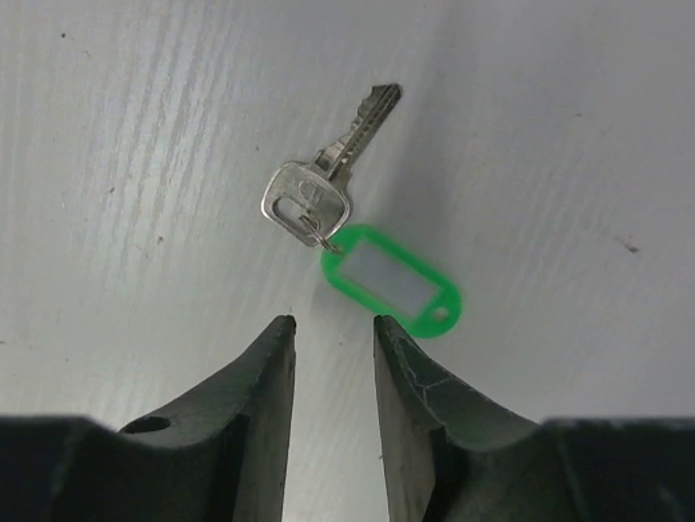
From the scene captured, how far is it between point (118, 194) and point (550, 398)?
15.5 centimetres

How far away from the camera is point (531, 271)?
161 mm

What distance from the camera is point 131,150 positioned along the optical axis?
0.152 metres

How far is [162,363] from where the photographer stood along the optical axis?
0.176 m

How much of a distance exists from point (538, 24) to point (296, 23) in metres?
0.064

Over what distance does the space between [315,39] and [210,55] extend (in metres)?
0.029

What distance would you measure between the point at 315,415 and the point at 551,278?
0.091 m

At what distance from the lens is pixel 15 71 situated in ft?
0.477

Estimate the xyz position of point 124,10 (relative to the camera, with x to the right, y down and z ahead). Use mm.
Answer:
(-60, -68, 139)

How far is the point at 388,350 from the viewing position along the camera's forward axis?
0.115m

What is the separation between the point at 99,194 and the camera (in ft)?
0.515

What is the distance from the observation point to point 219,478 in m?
0.054

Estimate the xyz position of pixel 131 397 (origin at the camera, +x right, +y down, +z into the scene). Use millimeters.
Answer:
(-76, 48, 181)

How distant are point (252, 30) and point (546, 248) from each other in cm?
10.5

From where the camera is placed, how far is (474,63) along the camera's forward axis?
141 millimetres

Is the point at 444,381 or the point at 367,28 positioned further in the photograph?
the point at 367,28

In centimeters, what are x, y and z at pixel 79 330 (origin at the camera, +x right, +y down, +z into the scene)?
(-9.0, 2.3, 17.3)

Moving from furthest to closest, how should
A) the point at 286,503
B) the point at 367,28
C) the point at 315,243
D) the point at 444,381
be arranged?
the point at 286,503 > the point at 315,243 > the point at 367,28 > the point at 444,381

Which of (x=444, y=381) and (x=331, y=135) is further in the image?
(x=331, y=135)

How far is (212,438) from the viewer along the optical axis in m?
0.062

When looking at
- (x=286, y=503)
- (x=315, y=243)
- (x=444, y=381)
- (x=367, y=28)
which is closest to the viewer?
(x=444, y=381)

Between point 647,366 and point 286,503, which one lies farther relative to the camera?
point 286,503

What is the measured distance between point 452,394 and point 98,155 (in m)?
0.124
